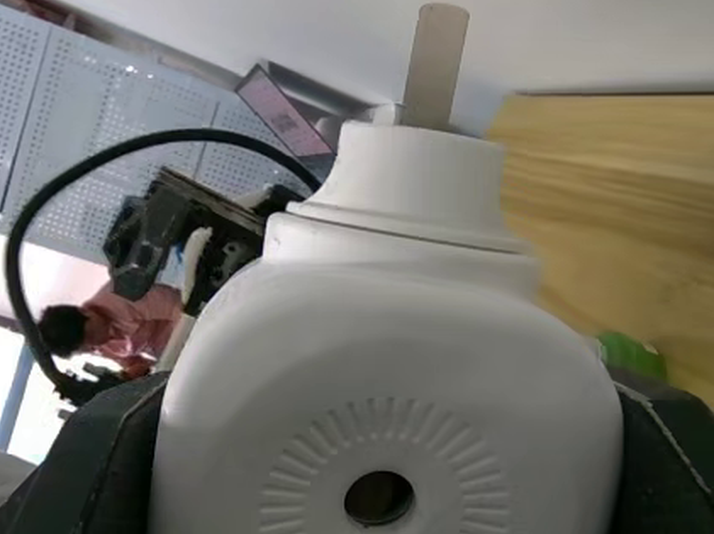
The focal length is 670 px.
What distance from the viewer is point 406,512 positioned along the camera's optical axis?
78mm

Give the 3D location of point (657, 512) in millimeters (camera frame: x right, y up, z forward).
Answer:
(33, -27, 73)

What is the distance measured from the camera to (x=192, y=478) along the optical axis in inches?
2.84

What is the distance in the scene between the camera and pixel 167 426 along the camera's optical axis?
7.3 centimetres

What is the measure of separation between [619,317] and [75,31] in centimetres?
111.0

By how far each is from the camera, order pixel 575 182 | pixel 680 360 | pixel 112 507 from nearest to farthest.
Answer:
pixel 112 507
pixel 680 360
pixel 575 182

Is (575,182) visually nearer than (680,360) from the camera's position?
No

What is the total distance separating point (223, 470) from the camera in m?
0.072

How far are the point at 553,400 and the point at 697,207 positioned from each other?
14.41 inches

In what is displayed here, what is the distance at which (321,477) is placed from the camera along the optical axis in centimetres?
7.5

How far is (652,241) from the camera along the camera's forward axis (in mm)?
420

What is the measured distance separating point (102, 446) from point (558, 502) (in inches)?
2.06

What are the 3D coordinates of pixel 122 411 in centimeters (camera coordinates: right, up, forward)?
(-2.8, -1.7, 7.6)

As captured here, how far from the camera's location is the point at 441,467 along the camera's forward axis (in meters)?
0.076

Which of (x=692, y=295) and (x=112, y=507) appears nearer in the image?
(x=112, y=507)

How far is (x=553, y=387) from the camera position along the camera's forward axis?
0.076m

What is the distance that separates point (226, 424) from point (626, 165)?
442 mm

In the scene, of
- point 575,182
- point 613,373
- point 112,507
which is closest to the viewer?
point 112,507

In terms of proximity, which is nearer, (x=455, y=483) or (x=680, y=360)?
(x=455, y=483)

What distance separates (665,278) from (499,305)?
1.196ft

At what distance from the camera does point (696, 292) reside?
1.242 feet

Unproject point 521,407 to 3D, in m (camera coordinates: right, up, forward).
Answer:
(0.018, -0.016, 0.075)

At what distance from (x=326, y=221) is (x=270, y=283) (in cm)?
1.2
